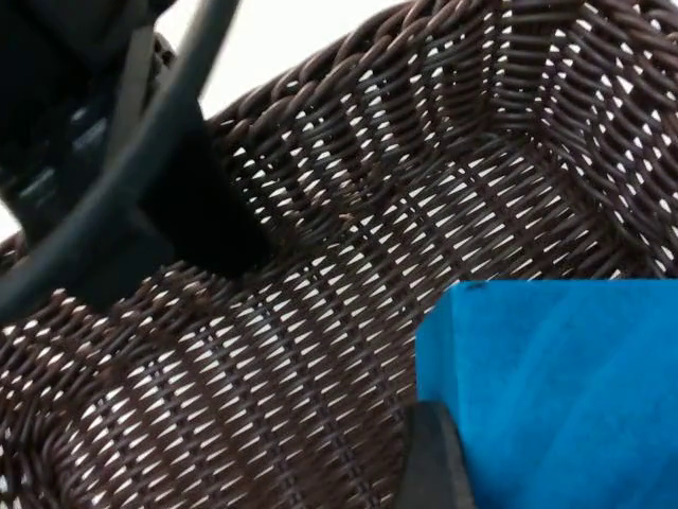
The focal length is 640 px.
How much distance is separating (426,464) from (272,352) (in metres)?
0.178

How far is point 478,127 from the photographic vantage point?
0.908ft

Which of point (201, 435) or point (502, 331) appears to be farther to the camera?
point (201, 435)

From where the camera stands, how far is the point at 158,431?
0.260 meters

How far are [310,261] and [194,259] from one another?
6.5cm

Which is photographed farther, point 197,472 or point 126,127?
point 197,472

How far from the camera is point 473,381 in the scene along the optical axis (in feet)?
0.327

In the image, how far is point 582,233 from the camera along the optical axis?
0.877 ft

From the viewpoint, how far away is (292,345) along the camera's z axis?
266 mm

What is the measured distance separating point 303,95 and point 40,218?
0.098 m

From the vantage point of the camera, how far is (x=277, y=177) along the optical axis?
0.805 ft

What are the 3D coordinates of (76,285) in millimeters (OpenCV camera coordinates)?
(-62, 3, 155)

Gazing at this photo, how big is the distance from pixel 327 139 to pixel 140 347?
0.378 ft

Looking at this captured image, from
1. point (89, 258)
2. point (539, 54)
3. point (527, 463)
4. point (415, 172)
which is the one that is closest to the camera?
point (527, 463)

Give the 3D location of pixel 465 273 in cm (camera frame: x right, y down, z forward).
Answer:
(5.2, 0.0, 26.5)

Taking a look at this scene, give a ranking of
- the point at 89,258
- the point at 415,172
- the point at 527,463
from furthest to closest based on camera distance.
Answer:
the point at 415,172 > the point at 89,258 > the point at 527,463

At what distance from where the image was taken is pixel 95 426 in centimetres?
26.5

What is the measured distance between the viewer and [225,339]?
0.271 m

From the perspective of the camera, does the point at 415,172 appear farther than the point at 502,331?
Yes

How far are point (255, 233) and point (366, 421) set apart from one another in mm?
84

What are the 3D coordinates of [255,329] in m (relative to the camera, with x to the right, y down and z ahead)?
(-0.034, 0.024, 0.271)

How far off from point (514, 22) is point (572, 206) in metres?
0.077

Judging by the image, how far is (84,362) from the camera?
0.864 feet
